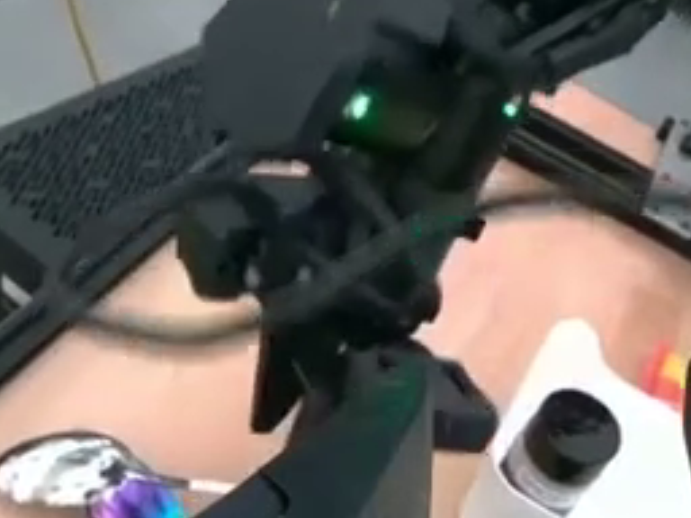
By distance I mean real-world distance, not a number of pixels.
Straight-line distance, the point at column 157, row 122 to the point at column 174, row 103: 4.5 cm.
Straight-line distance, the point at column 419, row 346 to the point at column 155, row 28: 205.8 cm.
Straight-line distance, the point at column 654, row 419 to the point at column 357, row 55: 36.1 cm.
